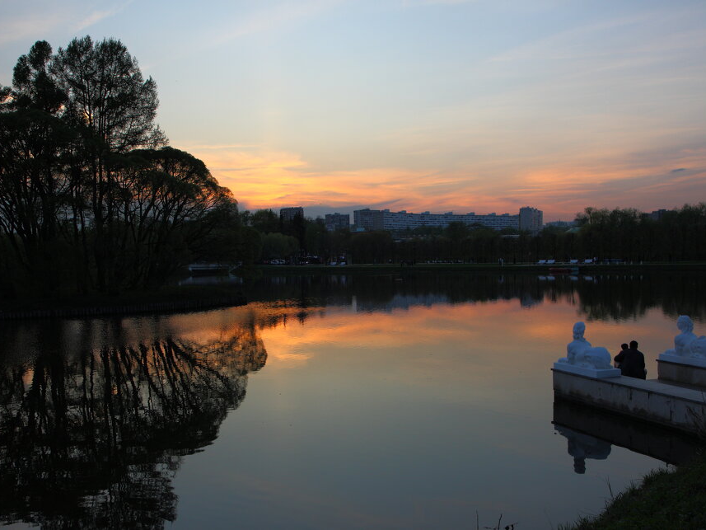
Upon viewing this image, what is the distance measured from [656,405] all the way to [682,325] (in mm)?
3466

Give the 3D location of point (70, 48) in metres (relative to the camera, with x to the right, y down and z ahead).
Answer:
(-19.48, -14.99, 41.80)

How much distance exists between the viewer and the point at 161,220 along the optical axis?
45652 millimetres

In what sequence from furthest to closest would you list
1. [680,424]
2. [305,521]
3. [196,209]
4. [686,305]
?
[196,209] → [686,305] → [680,424] → [305,521]

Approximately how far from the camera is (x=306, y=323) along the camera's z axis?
29935mm

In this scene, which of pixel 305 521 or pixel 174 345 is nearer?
pixel 305 521

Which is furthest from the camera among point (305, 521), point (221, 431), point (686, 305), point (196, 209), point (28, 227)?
point (196, 209)

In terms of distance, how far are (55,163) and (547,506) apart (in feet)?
124

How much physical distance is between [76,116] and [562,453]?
138 ft

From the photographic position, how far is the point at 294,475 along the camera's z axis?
9359mm

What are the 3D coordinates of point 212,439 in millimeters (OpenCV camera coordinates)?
(-2670, 3332, 11321)

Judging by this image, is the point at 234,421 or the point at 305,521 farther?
the point at 234,421

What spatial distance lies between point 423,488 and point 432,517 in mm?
895

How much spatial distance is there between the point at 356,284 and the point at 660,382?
175 feet

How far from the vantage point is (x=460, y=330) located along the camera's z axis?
25.4 meters

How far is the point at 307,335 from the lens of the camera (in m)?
25.4

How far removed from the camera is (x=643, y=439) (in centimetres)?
1003

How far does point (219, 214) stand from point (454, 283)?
86.4 feet

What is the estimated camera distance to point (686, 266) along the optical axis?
7539 centimetres

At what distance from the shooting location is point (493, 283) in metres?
61.0

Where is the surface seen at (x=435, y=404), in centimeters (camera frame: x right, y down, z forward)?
(188, 317, 1314)

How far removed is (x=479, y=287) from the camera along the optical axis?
54176mm
